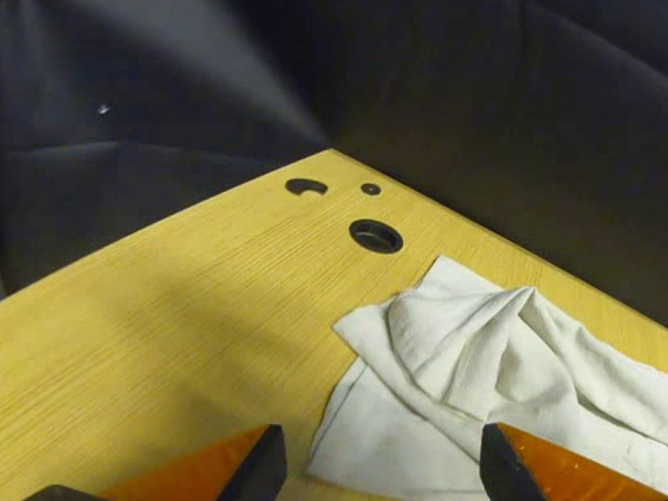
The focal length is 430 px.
### If I'm looking through this camera, how far away is the trousers at 491,368 in cm?
About 23.8 centimetres

### does the surface at 583,474 sit closer to the lens than the surface at 248,97 does
Answer yes or no.
Yes

### Can you tell if the wooden table at 103,341 is closer to the camera than the surface at 219,244? Answer yes or no.
Yes

### What's the camera depth reading for the surface at 123,30 in cm?
About 37.2 centimetres

### Okay, the surface at 375,474 versus the surface at 153,5: which one's closer to the camera?
The surface at 375,474

